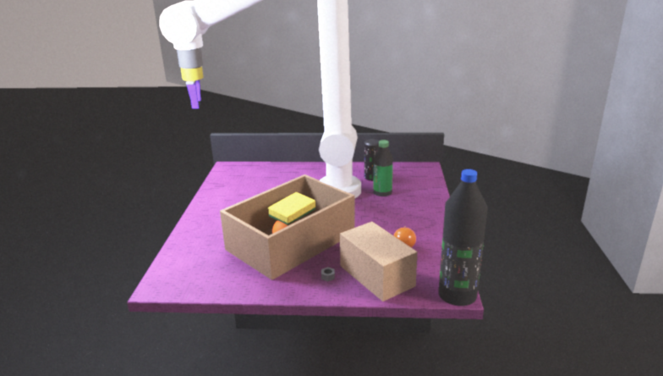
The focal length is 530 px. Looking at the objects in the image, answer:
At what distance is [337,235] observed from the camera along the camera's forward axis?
1434 mm

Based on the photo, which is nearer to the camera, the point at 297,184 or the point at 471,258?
the point at 471,258

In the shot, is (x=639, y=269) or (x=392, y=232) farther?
(x=639, y=269)

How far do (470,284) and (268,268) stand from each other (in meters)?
0.477

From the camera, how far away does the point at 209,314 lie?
2.410m

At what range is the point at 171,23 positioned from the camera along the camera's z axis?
148.0cm

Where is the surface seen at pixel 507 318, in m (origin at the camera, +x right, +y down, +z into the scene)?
(0.776, 0.576, 2.334)

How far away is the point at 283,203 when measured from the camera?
1.431 metres

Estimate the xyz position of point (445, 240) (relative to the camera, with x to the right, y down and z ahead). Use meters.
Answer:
(0.247, 0.113, 1.152)

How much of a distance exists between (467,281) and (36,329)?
2047mm

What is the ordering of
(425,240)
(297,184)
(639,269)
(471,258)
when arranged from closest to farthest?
(471,258) → (425,240) → (297,184) → (639,269)

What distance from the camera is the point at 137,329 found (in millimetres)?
2335

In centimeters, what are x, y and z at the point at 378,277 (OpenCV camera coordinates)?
(10.7, 20.3, 120.2)

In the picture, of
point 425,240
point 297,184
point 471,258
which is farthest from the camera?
point 297,184

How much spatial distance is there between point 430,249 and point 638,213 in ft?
4.990

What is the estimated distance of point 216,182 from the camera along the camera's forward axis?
5.930 feet

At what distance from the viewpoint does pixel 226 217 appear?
1360 millimetres

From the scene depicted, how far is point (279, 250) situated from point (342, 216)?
0.719 feet

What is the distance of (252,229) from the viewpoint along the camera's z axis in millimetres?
1287

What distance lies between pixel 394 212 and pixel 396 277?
39.9 cm

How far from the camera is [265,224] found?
4.915 ft

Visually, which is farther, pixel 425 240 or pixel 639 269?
pixel 639 269

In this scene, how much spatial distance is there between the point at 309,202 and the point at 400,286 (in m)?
0.357
